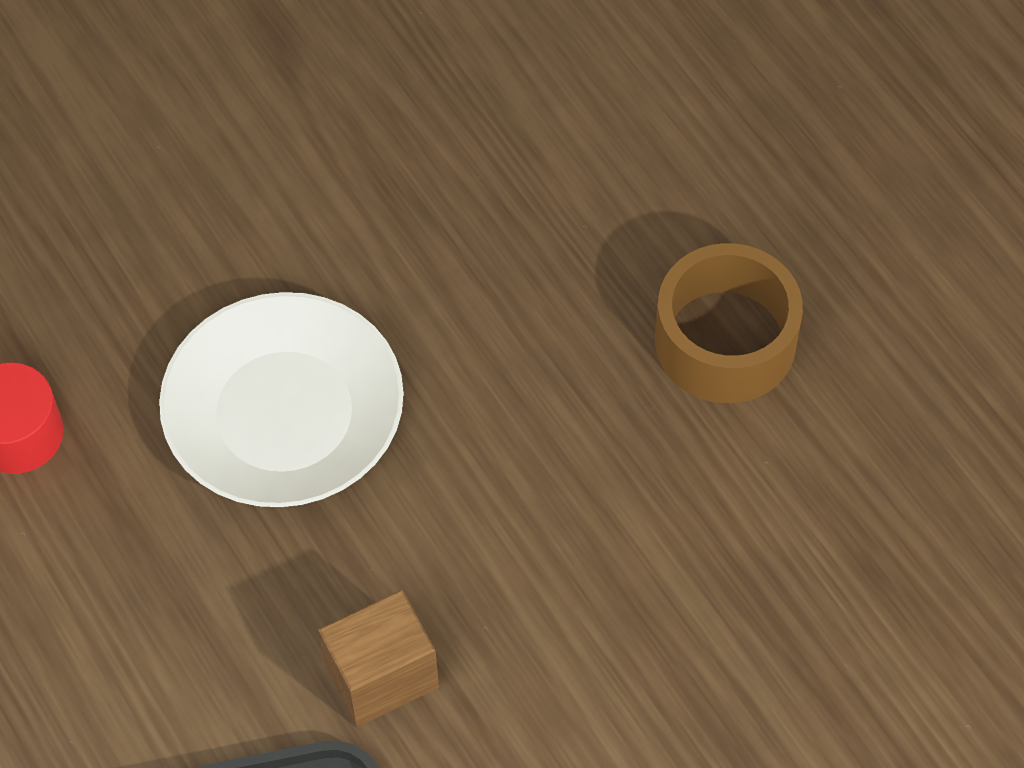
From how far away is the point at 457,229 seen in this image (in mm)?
1708

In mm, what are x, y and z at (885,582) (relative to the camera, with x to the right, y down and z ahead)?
(237, 126, 1579)

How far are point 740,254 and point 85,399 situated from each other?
44.2cm

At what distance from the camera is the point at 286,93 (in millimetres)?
1764

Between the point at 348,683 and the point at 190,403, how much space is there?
0.816 ft

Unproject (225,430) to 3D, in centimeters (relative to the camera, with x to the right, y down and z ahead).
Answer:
(-18.7, 3.0, 163.1)

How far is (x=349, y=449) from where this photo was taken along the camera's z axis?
161.8 cm

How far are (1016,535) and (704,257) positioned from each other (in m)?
0.270

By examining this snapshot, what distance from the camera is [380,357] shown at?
5.376 ft

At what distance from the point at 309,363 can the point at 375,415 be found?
0.064 m

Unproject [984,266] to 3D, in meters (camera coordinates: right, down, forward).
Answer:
(0.320, -0.080, 1.690)

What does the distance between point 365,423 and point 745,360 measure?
0.820ft

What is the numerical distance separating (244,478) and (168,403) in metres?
0.072

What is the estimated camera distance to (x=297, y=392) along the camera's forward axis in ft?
5.394

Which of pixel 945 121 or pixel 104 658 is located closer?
pixel 104 658

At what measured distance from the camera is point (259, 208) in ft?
5.636

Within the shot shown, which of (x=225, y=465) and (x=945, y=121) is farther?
(x=945, y=121)

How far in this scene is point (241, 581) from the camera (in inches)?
62.35

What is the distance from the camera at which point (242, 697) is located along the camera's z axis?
5.072ft

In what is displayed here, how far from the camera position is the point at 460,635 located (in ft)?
5.133
